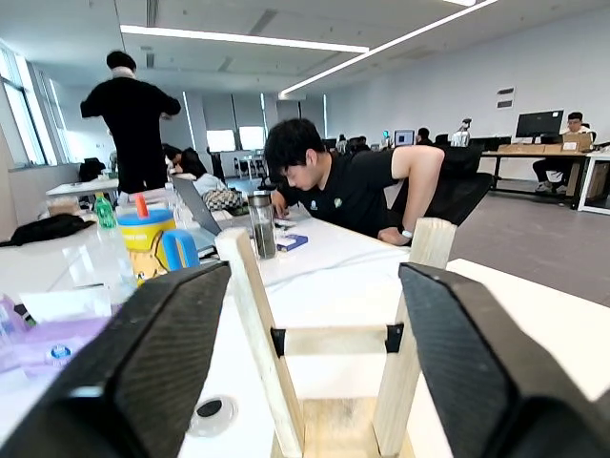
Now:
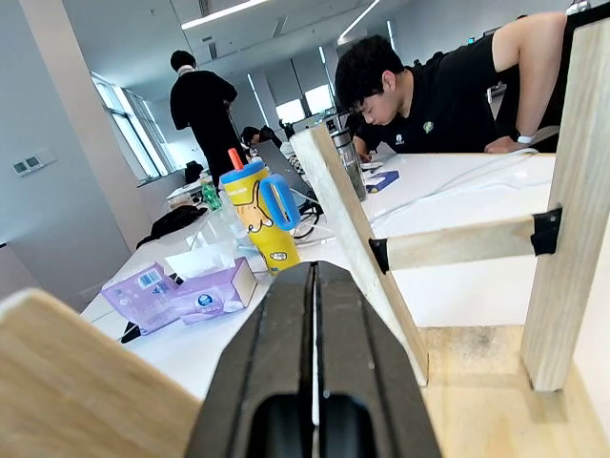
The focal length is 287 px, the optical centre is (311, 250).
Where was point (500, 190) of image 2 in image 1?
[382, 278]
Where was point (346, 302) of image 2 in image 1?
moved
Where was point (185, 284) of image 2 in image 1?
[39, 329]
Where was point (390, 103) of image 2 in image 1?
[310, 175]
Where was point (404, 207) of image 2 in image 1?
[305, 275]
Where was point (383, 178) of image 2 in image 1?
[294, 241]
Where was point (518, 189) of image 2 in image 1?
[394, 281]
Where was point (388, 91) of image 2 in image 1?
[310, 165]
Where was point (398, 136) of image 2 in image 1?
[313, 203]
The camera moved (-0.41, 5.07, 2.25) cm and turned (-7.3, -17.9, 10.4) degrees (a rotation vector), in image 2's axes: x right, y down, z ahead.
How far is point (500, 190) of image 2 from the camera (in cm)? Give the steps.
Match in image 1: (382, 278)
Lens distortion: small
Without the rotation = (382, 278) rotated by (7.3, 17.9, -10.4) degrees = (489, 218)
Disparity in y = 218 - 190 = 28 px
Pixels from centre = 218 - 250 = -32 px
Depth = (focal length · move down - pixels from centre · move ahead) / disparity = (287 · 5.07 - (-32) · 2.25) / 28 = (1455.09 - (-72)) / 28 = 1527.09 / 28 = 54.5 cm
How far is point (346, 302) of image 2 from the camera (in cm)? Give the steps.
Match in image 1: it moved, so can't triangulate
Depth by eye ≈ 6.8 cm
